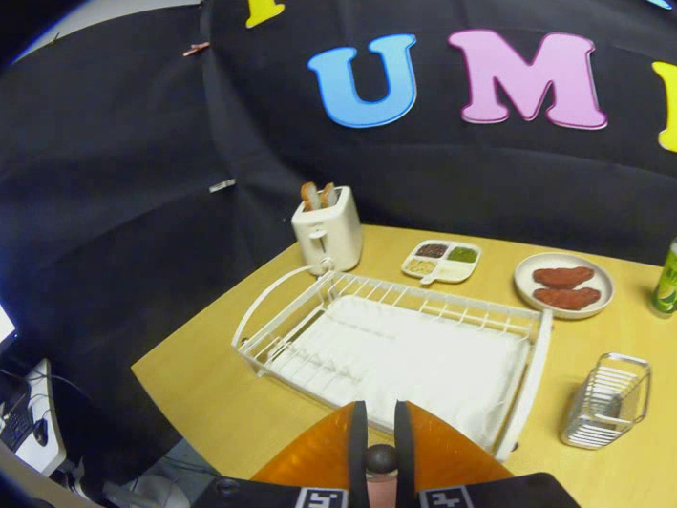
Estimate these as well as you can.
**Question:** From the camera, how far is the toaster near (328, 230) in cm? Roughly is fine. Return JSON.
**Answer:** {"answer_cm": 66}

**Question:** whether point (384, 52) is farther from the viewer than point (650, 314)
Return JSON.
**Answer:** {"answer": true}

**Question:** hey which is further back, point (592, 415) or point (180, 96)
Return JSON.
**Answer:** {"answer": "point (180, 96)"}

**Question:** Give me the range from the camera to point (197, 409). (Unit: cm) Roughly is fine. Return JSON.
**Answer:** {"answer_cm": 41}

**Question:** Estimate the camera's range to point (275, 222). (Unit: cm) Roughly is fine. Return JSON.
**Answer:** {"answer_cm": 118}

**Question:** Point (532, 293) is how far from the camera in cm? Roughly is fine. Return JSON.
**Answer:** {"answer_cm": 49}

